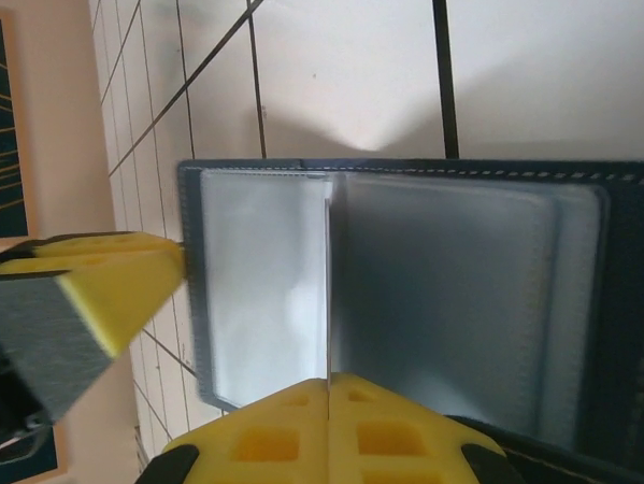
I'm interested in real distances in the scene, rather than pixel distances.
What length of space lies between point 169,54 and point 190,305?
7.84 inches

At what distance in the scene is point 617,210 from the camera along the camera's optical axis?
0.070 meters

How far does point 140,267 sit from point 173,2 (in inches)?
7.83

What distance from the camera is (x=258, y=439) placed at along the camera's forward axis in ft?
0.231

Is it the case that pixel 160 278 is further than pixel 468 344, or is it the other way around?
pixel 160 278

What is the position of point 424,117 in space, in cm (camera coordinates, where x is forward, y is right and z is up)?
(10.7, 2.6, 3.1)

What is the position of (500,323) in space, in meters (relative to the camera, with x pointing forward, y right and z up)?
(0.088, 0.037, -0.017)

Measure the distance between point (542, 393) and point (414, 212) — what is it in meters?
0.047

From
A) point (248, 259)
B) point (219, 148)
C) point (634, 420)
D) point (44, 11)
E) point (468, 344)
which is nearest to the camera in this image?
point (634, 420)

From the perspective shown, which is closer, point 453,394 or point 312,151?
point 453,394

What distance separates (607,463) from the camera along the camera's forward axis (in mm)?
74

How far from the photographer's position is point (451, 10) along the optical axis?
0.317 feet

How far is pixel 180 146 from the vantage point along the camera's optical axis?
0.954 ft

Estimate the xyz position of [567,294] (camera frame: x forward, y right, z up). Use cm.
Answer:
(7.7, 4.5, -0.9)

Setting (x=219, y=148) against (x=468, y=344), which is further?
(x=219, y=148)

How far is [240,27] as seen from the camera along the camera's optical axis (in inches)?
7.47

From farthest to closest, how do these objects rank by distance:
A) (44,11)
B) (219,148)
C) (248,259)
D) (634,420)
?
(44,11) → (219,148) → (248,259) → (634,420)

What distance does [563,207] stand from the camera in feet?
0.249

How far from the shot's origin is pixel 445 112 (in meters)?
0.101

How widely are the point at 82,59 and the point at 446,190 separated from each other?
71.0 cm

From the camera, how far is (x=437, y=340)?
0.101 meters

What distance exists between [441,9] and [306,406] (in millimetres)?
92
